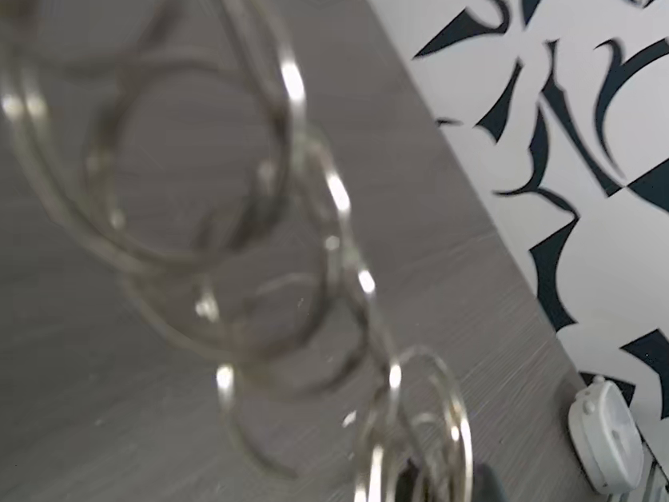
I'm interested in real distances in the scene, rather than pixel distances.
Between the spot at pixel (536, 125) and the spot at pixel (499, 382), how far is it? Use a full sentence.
distance from the spot at pixel (499, 382) to the spot at pixel (536, 125) is roughly 35.3 centimetres
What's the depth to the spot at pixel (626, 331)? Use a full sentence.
The z-distance from the camera to the spot at pixel (626, 331) is 65.1 centimetres.
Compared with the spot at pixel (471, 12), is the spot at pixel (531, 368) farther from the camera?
No.
